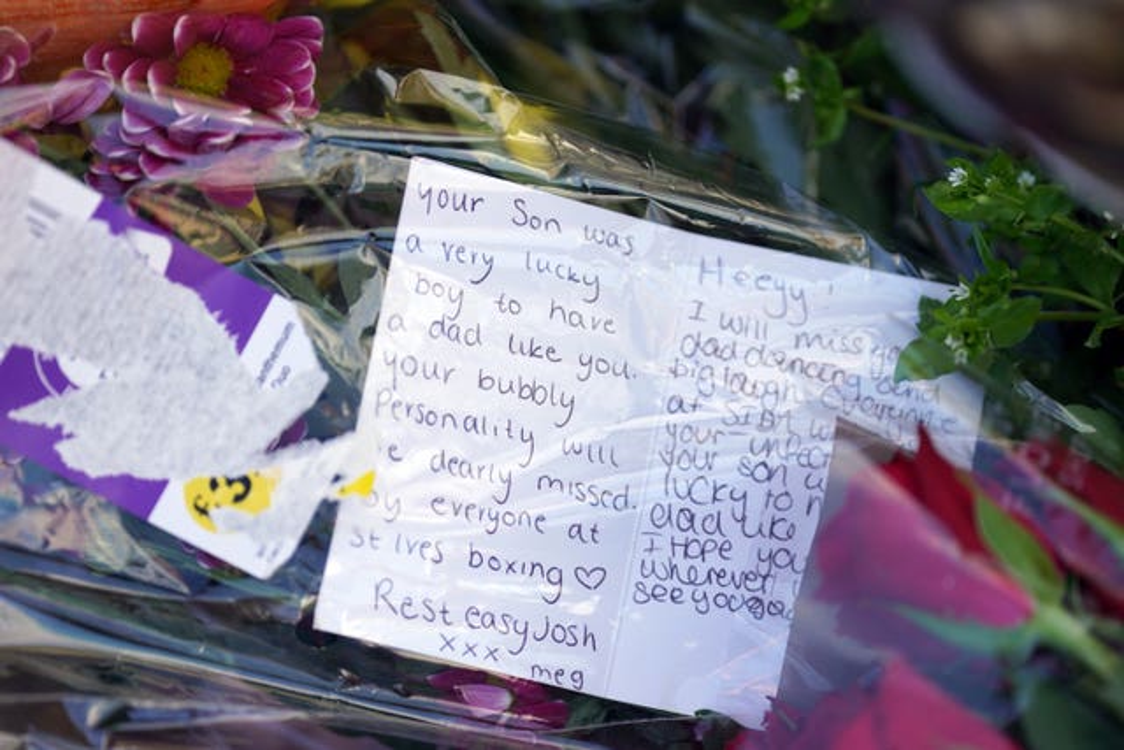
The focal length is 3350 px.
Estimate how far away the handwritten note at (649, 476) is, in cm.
88.4
